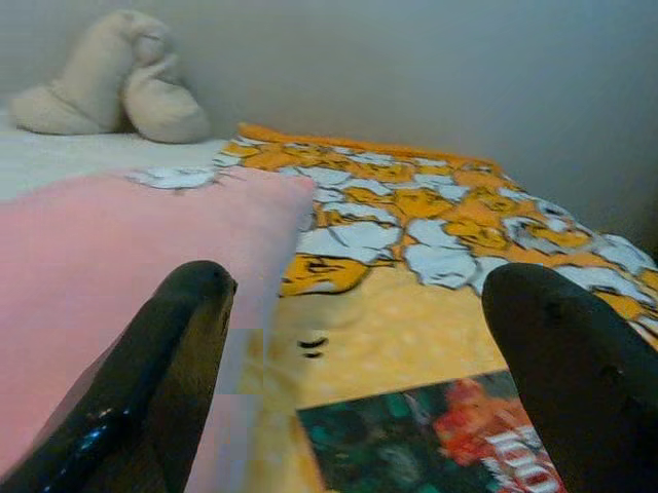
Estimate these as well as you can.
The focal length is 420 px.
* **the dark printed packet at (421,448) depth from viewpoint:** 28.1 cm.
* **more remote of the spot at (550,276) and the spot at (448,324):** The spot at (448,324).
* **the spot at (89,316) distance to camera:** 18.1 cm.
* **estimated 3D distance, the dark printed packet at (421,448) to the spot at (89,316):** 22.1 cm.
